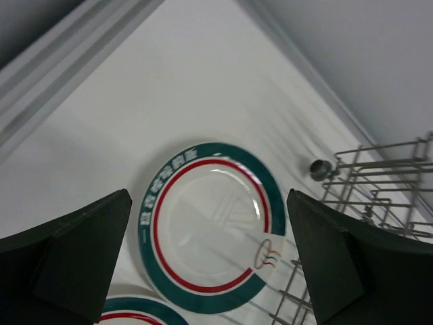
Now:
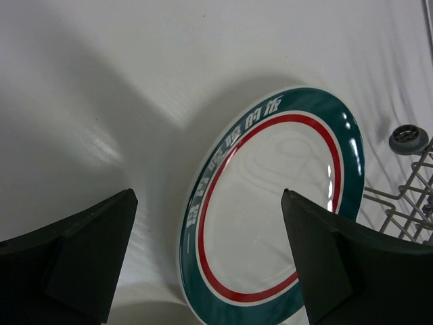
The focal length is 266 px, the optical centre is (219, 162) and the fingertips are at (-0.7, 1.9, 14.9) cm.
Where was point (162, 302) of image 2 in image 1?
[138, 286]
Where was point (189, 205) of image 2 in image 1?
[141, 211]
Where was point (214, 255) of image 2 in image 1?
[168, 252]
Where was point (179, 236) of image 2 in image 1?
[137, 230]
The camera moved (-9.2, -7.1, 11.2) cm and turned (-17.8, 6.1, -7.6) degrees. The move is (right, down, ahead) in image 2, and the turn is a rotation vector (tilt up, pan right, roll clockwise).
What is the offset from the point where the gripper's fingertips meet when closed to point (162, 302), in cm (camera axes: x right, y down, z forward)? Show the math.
Same point in image 1: (138, 286)
Lens distortion: small
Corrected for the turn = (138, 286) rotated by (17.8, -6.1, 7.6) degrees = (104, 186)
Disparity in y = 186 - 302 = -116 px
Pixels from centre = 186 - 162 = 24 px
Depth = (focal length * move down - pixels from centre * move ahead) / disparity = (266 * (-7.1) - 24 * 11.2) / (-116) = (-1888.6 - 268.8) / (-116) = -2157.4 / (-116) = 18.6 cm
Right of the camera = (x - centre x) * depth / focal length = (162 - 219) * 18.6 / 266 = -4.0 cm
Down from the camera = (y - centre y) * depth / focal length = (302 - 162) * 18.6 / 266 = 9.8 cm
From the fingertips = (right, down, depth) - fingertips = (-4.0, 9.8, 18.6) - (-0.7, 1.9, 14.9) = (-3.3, 7.9, 3.7) cm
If I closed now, would that point be between the fingertips? no
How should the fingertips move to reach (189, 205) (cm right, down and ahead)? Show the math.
Same point in image 1: (141, 211)
Lens distortion: small
Corrected for the turn = (141, 211) rotated by (17.8, -6.1, 7.6) degrees = (109, 115)
Disparity in y = 115 - 205 = -90 px
Pixels from centre = 115 - 162 = -47 px
Depth = (focal length * move down - pixels from centre * move ahead) / disparity = (266 * (-7.1) - (-47) * 11.2) / (-90) = (-1888.6 - (-526.4)) / (-90) = -1362.2 / (-90) = 15.1 cm
Right of the camera = (x - centre x) * depth / focal length = (189 - 219) * 15.1 / 266 = -1.7 cm
Down from the camera = (y - centre y) * depth / focal length = (205 - 162) * 15.1 / 266 = 2.4 cm
From the fingertips = (right, down, depth) - fingertips = (-1.7, 2.4, 15.1) - (-0.7, 1.9, 14.9) = (-1.0, 0.5, 0.2) cm
If I closed now, would that point be between the fingertips? yes
